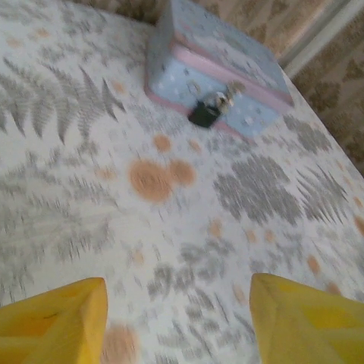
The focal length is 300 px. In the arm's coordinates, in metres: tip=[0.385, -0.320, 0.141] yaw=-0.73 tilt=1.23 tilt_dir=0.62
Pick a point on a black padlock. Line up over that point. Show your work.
Black padlock: pixel (205, 114)
Where the gripper would land: (74, 357)
Offset right in the image ~ 0.091 m
Offset up in the image ~ 0.258 m
Image right, in the arm's axes = (cos(yaw), sin(yaw)) = (cos(-0.73), sin(-0.73)) = (0.745, -0.667)
Image up, in the arm's axes = (-sin(yaw), cos(yaw)) = (0.667, 0.745)
Move = offset right * image right + offset up * image up = 0.091 * (0.745, -0.667) + 0.258 * (0.667, 0.745) = (0.240, 0.132) m
New position = tip + move = (0.385, -0.320) + (0.240, 0.132) = (0.625, -0.188) m
Length of the move = sqrt(0.240**2 + 0.132**2) = 0.274 m
Lined up already (within 0.02 m)? 0.274 >= 0.02, so no
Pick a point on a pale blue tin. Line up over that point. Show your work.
Pale blue tin: pixel (231, 61)
Where the gripper would land: (74, 357)
Offset right in the image ~ 0.093 m
Offset up in the image ~ 0.291 m
Image right, in the arm's axes = (cos(yaw), sin(yaw)) = (cos(-0.73), sin(-0.73)) = (0.745, -0.667)
Image up, in the arm's axes = (-sin(yaw), cos(yaw)) = (0.667, 0.745)
Move = offset right * image right + offset up * image up = 0.093 * (0.745, -0.667) + 0.291 * (0.667, 0.745) = (0.263, 0.155) m
New position = tip + move = (0.385, -0.320) + (0.263, 0.155) = (0.648, -0.165) m
Length of the move = sqrt(0.263**2 + 0.155**2) = 0.305 m
Lined up already (within 0.02 m)? 0.305 >= 0.02, so no
